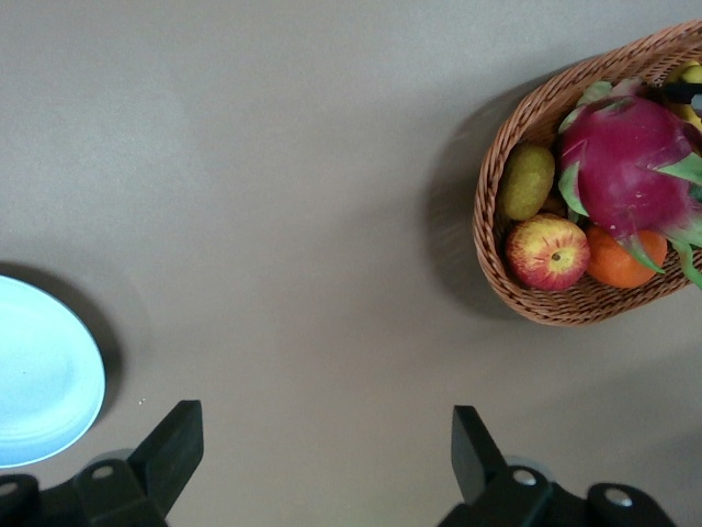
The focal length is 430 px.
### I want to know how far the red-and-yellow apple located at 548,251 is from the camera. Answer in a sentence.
Along the camera's viewing axis, the red-and-yellow apple located at 548,251 is 0.375 meters out.

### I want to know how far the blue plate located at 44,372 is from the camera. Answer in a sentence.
Along the camera's viewing axis, the blue plate located at 44,372 is 0.407 meters out.

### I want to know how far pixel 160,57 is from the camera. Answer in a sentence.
Along the camera's viewing axis, pixel 160,57 is 0.353 meters out.

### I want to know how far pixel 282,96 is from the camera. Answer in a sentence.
Along the camera's viewing axis, pixel 282,96 is 0.377 meters out.

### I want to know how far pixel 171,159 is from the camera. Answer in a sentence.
Along the camera's viewing axis, pixel 171,159 is 0.377 meters out.

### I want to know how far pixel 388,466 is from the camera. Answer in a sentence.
Along the camera's viewing axis, pixel 388,466 is 0.517 meters out.

